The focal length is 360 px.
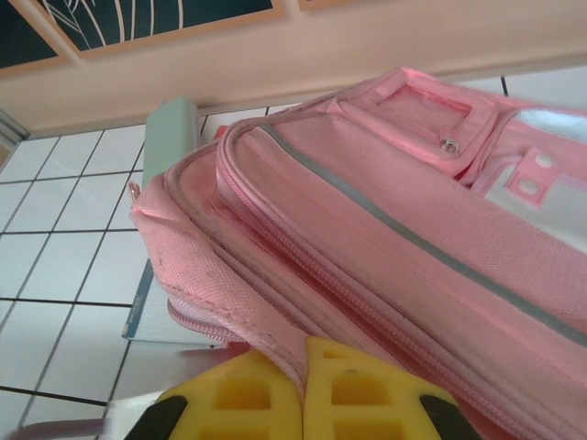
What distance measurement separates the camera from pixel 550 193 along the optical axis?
0.822 ft

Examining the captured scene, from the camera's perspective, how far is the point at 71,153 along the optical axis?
1.980 ft

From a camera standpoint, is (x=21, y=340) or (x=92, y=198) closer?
(x=21, y=340)

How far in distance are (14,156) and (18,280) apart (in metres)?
0.296

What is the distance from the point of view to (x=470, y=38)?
428mm

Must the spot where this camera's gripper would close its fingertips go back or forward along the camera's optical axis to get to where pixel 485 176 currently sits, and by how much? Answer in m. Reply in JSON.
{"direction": "forward", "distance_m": 0.176}

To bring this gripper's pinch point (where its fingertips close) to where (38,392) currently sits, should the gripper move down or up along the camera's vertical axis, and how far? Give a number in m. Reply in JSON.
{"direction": "down", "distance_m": 0.147}

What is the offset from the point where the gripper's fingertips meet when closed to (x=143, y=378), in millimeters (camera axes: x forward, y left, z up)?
(267, 152, -120)

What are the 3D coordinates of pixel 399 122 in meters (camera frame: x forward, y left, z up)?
(0.318, -0.093, 0.089)

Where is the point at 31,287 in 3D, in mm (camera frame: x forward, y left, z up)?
(468, 342, -83)

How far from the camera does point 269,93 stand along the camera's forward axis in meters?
0.535

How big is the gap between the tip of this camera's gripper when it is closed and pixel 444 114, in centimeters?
30.9

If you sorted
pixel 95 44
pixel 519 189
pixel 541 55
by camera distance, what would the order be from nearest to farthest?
pixel 519 189 → pixel 541 55 → pixel 95 44

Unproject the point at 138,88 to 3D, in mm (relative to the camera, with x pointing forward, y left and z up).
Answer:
(573, 247, 216)

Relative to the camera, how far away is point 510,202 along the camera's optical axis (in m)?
0.251

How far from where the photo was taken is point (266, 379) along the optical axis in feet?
0.230

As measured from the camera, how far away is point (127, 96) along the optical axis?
58.9cm

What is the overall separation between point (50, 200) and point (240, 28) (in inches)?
15.10

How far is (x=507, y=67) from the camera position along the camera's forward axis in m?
0.435

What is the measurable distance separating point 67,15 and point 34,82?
6.73 inches

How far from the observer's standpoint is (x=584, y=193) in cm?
24.5

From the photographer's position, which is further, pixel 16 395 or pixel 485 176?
pixel 16 395

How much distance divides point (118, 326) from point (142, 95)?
375 mm

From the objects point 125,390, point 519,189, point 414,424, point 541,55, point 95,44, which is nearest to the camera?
point 414,424

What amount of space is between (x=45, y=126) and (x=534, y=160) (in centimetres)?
77.8

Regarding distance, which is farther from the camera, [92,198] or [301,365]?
[92,198]

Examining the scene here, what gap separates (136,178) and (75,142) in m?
0.190
